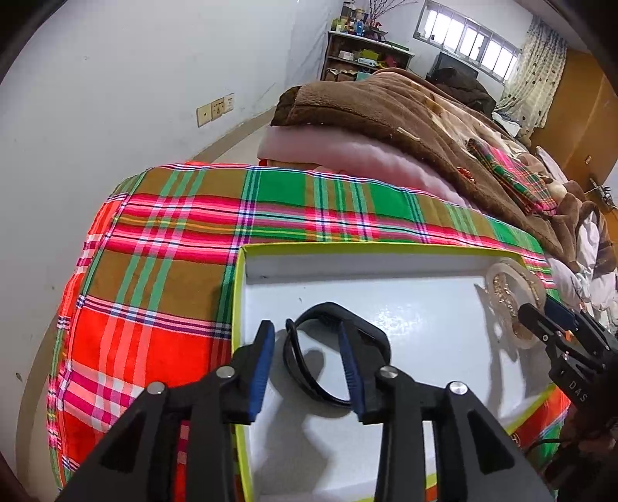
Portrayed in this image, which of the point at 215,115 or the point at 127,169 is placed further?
the point at 215,115

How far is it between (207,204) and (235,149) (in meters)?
1.118

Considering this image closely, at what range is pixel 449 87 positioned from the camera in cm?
129.5

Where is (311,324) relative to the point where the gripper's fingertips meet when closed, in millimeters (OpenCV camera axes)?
(4, 2, 16)

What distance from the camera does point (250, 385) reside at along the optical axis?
0.074m

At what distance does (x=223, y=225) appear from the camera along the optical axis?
7.17 inches

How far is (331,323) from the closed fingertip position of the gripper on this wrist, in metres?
0.019

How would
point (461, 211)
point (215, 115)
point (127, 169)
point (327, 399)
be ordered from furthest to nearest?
1. point (215, 115)
2. point (127, 169)
3. point (461, 211)
4. point (327, 399)

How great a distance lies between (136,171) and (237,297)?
0.835 meters

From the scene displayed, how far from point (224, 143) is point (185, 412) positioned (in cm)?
124.5

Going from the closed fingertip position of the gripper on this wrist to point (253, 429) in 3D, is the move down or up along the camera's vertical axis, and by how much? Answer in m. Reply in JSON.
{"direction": "down", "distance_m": 0.056}

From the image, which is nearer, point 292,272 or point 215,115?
point 292,272

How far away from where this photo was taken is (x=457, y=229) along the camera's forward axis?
223mm

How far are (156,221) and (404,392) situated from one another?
208 millimetres

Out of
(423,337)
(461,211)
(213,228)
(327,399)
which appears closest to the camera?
(327,399)

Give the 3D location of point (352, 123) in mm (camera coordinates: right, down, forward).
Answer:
(71, -216, 309)

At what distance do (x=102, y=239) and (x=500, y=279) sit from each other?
365 millimetres

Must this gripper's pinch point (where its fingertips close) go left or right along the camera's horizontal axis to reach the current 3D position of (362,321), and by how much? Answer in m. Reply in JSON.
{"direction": "right", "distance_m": 0.034}

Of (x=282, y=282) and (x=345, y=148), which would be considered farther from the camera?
(x=345, y=148)

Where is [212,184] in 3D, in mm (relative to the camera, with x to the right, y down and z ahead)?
(-87, -76, 202)

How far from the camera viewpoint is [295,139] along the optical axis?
0.340 metres

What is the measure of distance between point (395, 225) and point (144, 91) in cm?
83.6

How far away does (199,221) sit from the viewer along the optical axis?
0.180 m

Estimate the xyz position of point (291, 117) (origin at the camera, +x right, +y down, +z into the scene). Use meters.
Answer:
(-0.023, -0.236, 0.326)

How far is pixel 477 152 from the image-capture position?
0.485 metres

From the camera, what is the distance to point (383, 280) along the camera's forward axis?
173 millimetres

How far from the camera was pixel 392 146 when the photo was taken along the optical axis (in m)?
0.313
